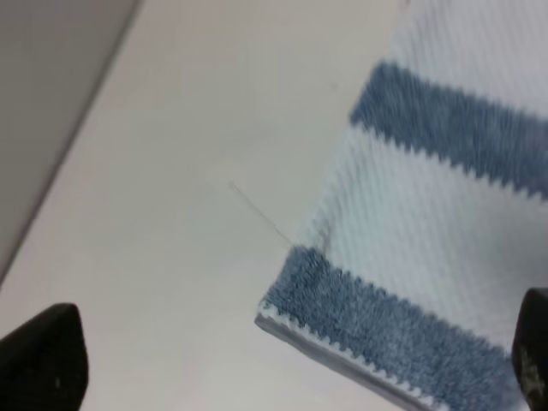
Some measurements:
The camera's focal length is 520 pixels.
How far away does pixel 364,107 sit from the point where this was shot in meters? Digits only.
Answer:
0.36
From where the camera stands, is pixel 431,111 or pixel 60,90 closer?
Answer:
pixel 431,111
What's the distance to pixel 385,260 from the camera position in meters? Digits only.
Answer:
0.33
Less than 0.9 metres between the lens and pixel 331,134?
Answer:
yes
